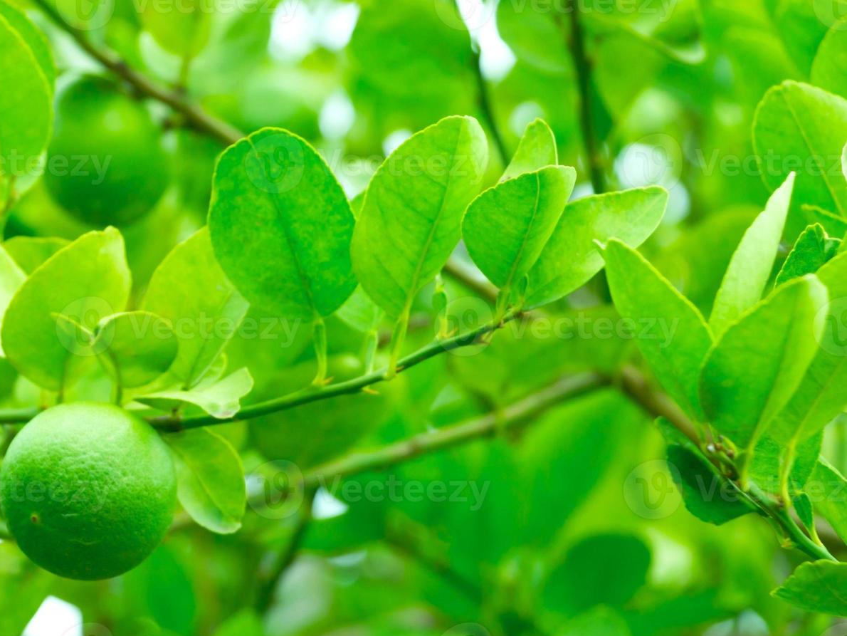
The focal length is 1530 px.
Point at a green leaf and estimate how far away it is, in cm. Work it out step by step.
Position in the image: (417, 211)
Opposite edges: (373, 298), (463, 116)
Span in pixels = √((463 − 373)² + (298 − 116)²) = 203 px
Actual span ≈ 4.8 cm
Depth = focal length × actual span ÷ span in pixels = 1530 × 4.8 ÷ 203 = 36.2 cm
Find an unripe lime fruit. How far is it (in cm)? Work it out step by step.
Position in the image: (87, 491)
Opposite edges: (45, 412), (130, 568)
Span in pixels = √((130 − 45)² + (568 − 412)²) = 178 px
Actual span ≈ 4.3 cm
Depth = focal length × actual span ÷ span in pixels = 1530 × 4.3 ÷ 178 = 37.0 cm
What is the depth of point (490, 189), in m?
0.354
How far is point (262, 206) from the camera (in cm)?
36.9
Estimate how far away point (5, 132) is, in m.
0.409
